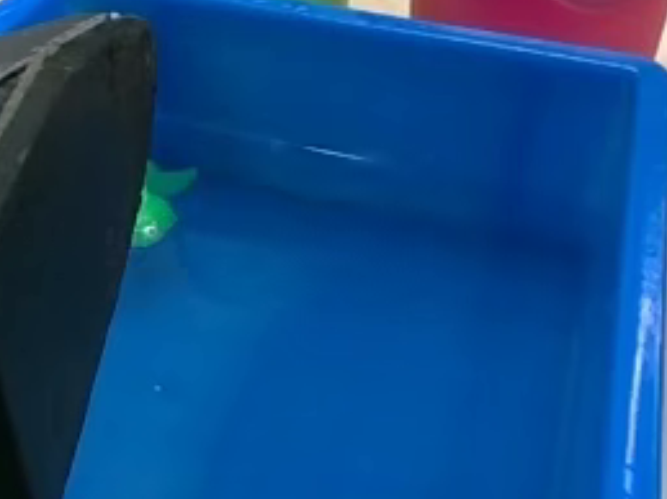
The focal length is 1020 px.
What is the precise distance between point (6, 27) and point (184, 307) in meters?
0.094

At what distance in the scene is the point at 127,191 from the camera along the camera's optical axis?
93mm

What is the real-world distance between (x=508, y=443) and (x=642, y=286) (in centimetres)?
6.4

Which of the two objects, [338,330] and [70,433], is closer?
[70,433]

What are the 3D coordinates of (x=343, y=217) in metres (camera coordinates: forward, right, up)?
(0.327, 0.004, 0.011)

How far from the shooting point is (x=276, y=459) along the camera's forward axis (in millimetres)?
257

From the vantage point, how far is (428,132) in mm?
305

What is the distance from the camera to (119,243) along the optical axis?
0.092 metres

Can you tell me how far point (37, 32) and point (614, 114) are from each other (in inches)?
8.93

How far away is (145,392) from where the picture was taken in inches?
10.70

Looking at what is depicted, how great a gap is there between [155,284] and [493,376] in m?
0.100

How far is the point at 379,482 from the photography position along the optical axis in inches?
9.96

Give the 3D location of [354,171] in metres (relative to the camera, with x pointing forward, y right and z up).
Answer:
(0.321, 0.007, 0.025)

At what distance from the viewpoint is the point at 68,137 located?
2.92 inches

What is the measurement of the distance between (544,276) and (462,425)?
0.209ft

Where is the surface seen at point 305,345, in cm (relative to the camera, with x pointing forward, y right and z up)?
(28.5, -0.7, -2.5)

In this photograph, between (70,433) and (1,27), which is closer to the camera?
(70,433)

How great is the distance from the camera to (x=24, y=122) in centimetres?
6.9

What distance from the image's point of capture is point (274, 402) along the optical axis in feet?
0.885

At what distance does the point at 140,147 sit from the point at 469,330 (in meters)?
0.204
